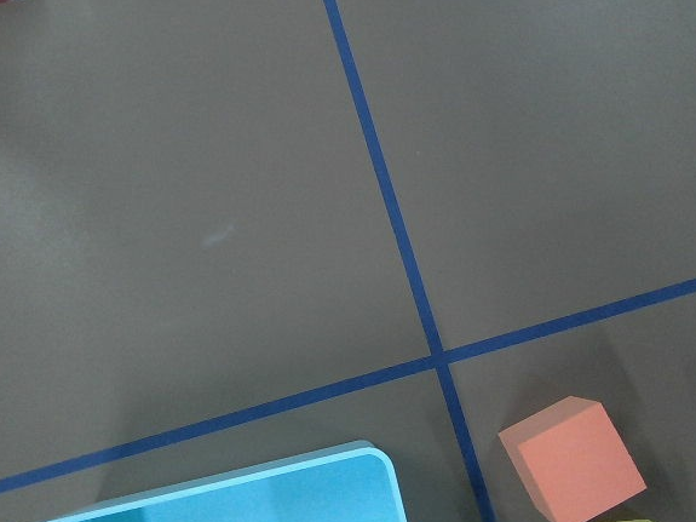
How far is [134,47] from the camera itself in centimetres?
48.2

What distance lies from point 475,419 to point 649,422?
5.14 inches

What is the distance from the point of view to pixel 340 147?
463 mm

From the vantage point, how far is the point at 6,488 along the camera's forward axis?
1.401ft

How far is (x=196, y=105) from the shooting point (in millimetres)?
472

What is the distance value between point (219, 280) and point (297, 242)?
6.9 cm

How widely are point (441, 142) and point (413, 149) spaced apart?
2.4cm

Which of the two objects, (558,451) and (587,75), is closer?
(558,451)

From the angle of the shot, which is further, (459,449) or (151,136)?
(151,136)

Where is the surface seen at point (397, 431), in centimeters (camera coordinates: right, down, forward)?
(3.8, 13.0, 42.5)

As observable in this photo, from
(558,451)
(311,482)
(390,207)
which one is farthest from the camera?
(390,207)

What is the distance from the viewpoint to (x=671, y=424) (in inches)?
16.58

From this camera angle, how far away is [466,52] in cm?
47.3

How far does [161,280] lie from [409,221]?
0.205 meters

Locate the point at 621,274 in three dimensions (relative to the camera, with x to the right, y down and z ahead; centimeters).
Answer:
(21.4, 1.0, 44.0)

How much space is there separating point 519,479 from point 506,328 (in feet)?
0.367

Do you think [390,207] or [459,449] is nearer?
[459,449]

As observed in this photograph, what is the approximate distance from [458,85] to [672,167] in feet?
0.603

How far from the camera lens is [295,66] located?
0.476 metres

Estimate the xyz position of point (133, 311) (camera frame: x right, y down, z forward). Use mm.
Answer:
(-171, 41, 446)

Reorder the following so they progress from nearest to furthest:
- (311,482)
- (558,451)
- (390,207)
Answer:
(558,451)
(311,482)
(390,207)

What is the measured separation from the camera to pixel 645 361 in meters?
0.429

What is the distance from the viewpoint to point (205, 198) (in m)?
0.459
